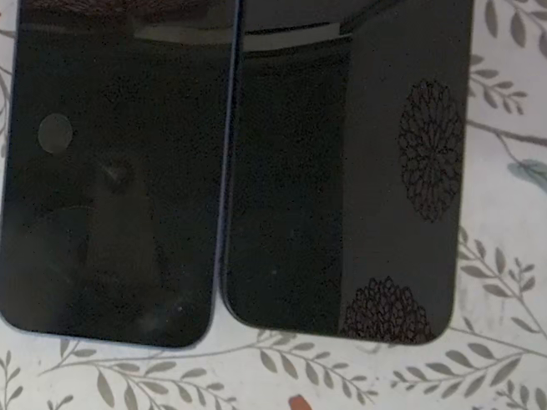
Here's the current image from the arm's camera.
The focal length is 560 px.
Tell me the distance from the viewpoint to the spot at 426,127. ~20 cm.
Tell me the distance from the viewpoint to the spot at 190,32. ~18 cm.
What's the spatial distance between the spot at 328,6 and the spot at 221,115? ~5 cm.
depth from camera for the spot at 166,174 ~18 cm.
The spot at 426,127 to the spot at 1,63, how far? ~14 cm.
Estimate depth: the spot at 492,20. ~22 cm.
What is the depth value of the spot at 221,115? ~19 cm.
